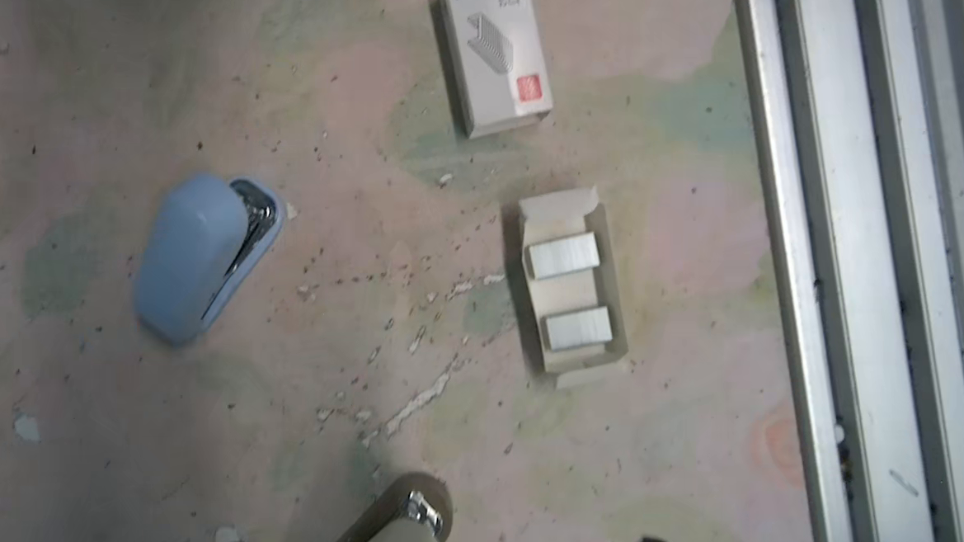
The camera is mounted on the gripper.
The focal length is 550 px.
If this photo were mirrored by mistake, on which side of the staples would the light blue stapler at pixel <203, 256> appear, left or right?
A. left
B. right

B. right

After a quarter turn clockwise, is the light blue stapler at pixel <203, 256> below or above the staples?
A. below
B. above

B. above

